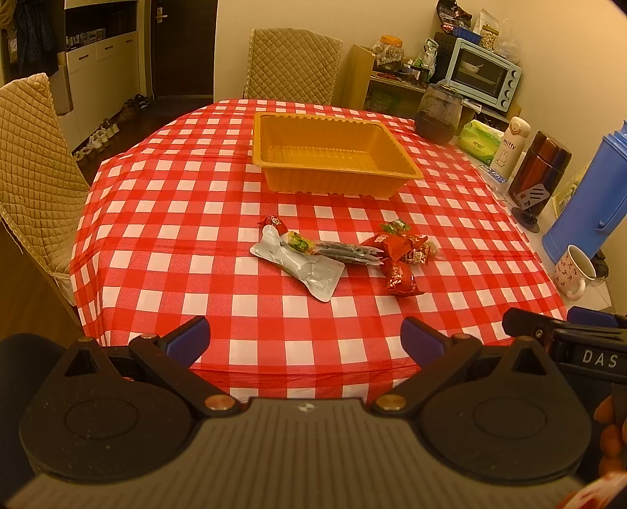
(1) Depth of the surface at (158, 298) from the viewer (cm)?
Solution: about 29.7 centimeters
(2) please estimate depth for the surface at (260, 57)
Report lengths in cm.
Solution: about 113.2 centimeters
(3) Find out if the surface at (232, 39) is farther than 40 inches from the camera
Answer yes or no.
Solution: yes
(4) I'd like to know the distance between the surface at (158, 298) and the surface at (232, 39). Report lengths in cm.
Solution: about 151.5 centimeters
